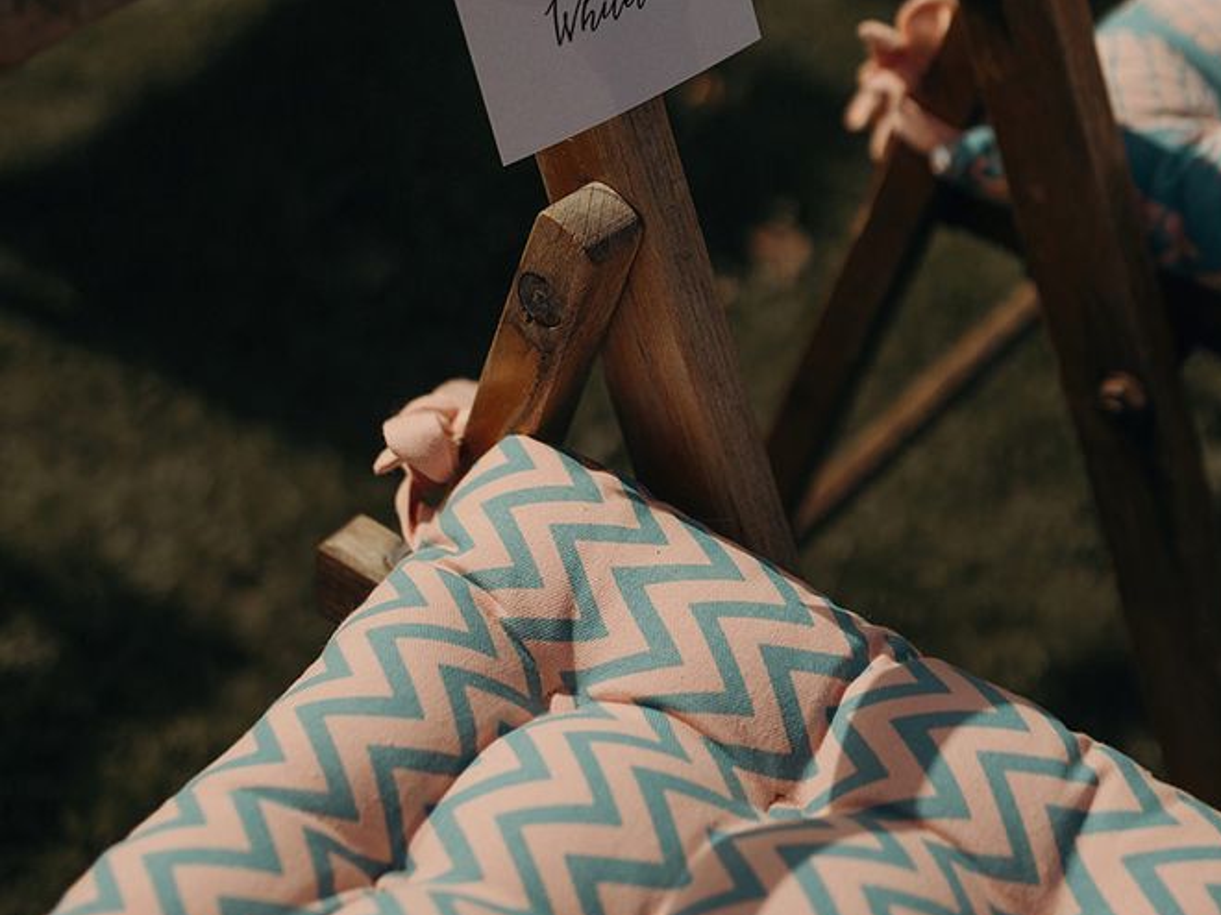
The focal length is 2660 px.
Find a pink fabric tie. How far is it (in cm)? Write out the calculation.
Pixel: (428, 453)
Edge pixels: (406, 540), (448, 381)
Apparent size = sqrt((448 - 406)^2 + (540 - 381)^2) = 164 px
Actual size: about 5.4 cm
Distance = focal length * actual size / apparent size = 2660 * 5.4 / 164 = 87.6 cm
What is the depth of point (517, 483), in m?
0.837
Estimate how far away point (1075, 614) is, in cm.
131.7
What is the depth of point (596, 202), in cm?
81.4
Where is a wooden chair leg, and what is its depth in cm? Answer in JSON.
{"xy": [879, 257], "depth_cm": 108.3}
